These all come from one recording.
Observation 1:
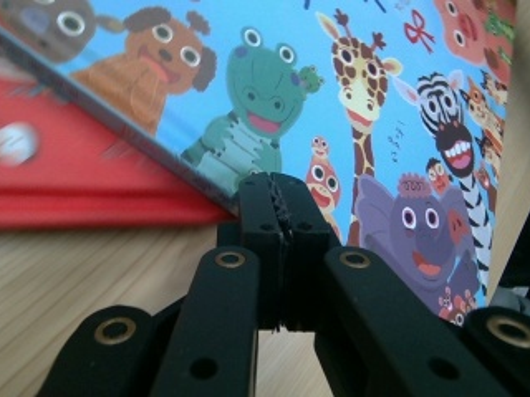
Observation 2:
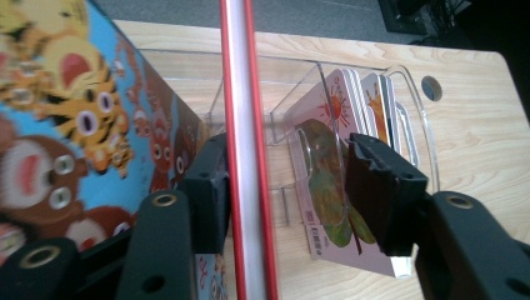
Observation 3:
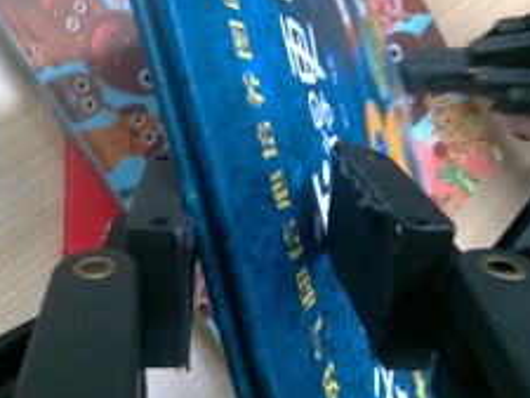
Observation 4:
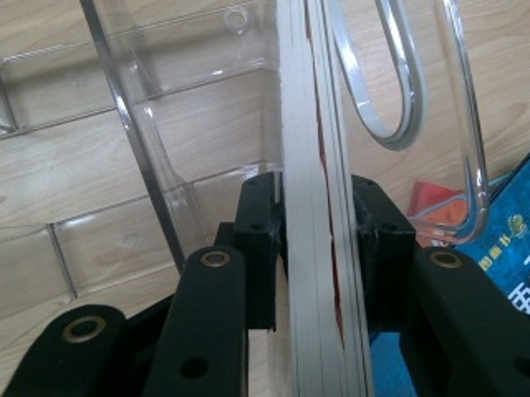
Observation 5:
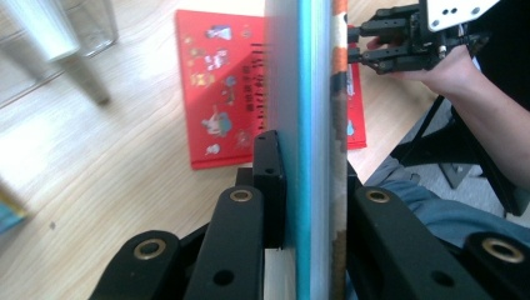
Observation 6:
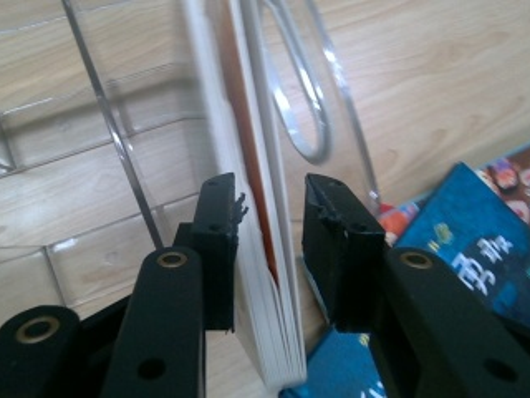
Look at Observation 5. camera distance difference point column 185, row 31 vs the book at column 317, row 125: 23.2 cm
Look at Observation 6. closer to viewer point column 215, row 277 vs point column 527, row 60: Point column 215, row 277
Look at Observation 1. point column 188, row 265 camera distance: 11.4 cm
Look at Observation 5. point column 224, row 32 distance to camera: 31.3 cm
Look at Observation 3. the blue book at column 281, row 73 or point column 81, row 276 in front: Point column 81, row 276
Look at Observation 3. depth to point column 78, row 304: 6.3 cm
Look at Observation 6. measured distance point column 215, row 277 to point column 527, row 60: 38.4 cm
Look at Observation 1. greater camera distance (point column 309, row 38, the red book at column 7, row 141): Point column 309, row 38
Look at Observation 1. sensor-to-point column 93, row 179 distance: 9.2 cm
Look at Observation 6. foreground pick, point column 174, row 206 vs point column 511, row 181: Point column 174, row 206
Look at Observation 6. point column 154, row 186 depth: 25.5 cm
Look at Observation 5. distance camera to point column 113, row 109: 27.7 cm
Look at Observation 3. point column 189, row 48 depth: 8.3 cm
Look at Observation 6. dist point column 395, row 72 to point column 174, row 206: 21.2 cm
